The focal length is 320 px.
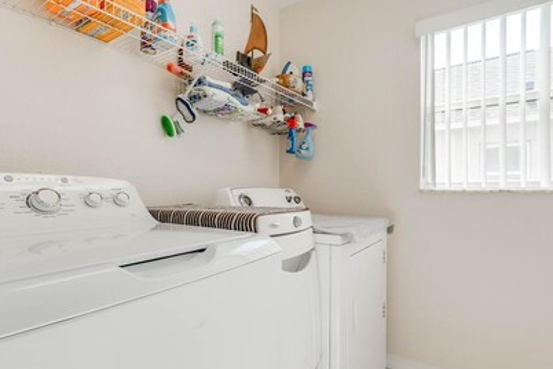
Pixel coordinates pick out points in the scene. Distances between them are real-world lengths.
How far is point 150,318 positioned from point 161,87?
1.21 metres

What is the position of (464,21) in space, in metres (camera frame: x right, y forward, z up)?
(0.96, 1.66, 0.83)

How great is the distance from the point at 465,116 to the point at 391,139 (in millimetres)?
382

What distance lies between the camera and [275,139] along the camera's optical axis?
224 cm

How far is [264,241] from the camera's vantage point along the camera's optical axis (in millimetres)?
790

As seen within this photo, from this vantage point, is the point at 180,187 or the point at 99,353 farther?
the point at 180,187

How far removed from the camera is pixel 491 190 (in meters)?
1.58

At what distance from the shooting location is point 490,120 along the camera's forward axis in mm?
1639

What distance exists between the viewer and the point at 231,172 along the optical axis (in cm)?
184

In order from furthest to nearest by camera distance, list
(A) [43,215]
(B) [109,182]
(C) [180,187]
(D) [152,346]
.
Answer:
(C) [180,187] > (B) [109,182] > (A) [43,215] > (D) [152,346]

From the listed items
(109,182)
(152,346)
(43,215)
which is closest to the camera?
(152,346)

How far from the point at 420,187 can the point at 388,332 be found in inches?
34.3

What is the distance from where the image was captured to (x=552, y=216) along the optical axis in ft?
4.77

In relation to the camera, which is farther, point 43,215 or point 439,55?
point 439,55

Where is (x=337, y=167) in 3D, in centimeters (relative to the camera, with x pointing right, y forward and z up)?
(39, 205, 11)

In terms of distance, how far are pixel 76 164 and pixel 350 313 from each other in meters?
1.18

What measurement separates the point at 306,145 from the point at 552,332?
155 centimetres

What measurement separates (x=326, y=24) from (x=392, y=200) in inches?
48.3

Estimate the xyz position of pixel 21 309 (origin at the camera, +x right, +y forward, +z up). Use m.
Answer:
(-0.31, 0.38, -0.15)

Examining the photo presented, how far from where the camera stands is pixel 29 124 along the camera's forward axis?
103cm

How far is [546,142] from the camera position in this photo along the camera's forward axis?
4.86 feet

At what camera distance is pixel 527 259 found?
150 centimetres

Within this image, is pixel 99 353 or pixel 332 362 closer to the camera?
pixel 99 353
